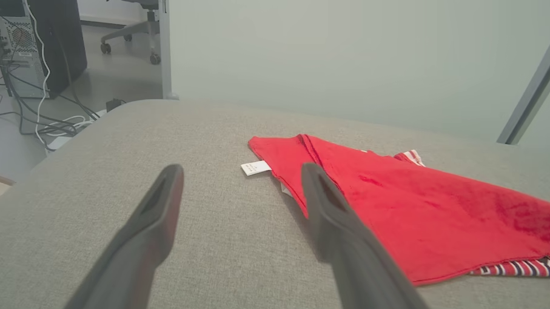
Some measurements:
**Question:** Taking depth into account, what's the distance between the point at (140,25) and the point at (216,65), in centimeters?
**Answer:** 191 cm

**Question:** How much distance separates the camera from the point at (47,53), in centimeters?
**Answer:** 123 cm

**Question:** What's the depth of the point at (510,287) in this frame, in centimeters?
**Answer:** 28 cm

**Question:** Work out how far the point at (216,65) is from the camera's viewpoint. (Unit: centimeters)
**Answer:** 85 cm

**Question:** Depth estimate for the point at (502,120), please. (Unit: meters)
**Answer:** 0.88 m

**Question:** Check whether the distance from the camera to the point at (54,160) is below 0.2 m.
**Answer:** no

